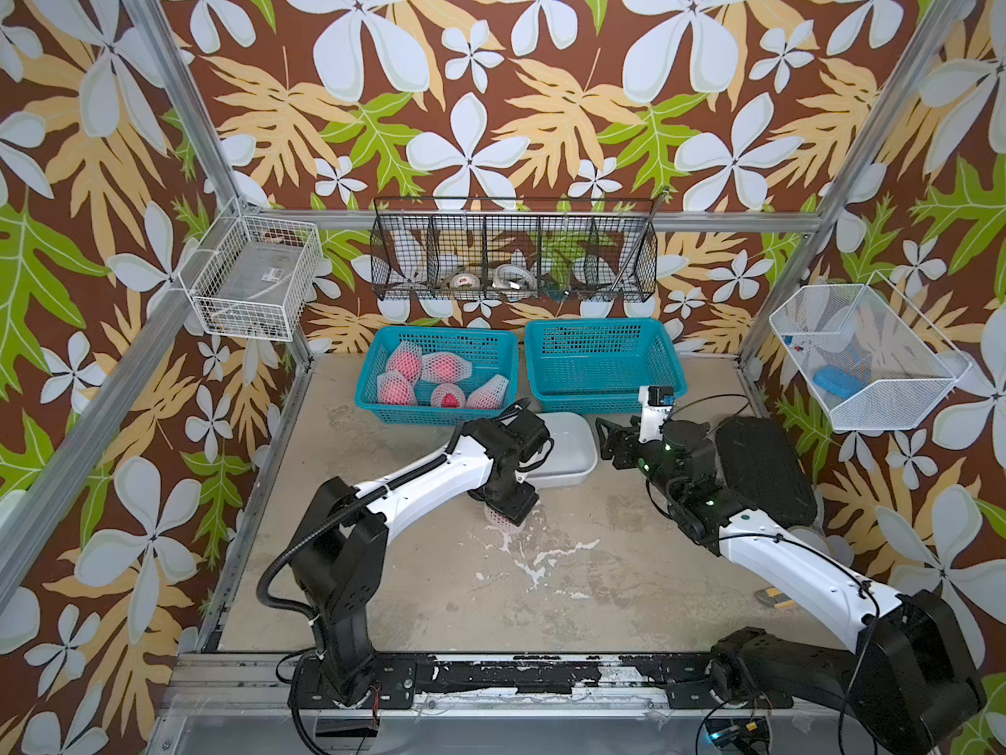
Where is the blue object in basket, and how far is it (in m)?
(837, 380), 0.804 m
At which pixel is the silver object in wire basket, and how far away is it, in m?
(514, 275), 1.008 m
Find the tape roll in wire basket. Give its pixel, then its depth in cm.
(461, 280), 98.0 cm
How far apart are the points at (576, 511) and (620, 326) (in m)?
0.50
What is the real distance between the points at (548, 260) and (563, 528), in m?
0.57
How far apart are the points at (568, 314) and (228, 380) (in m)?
0.78
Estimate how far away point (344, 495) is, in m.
0.48
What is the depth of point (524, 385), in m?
1.04
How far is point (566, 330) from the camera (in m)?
1.18
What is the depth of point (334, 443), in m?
1.08
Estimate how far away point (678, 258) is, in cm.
104.0
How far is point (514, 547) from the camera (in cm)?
90.4
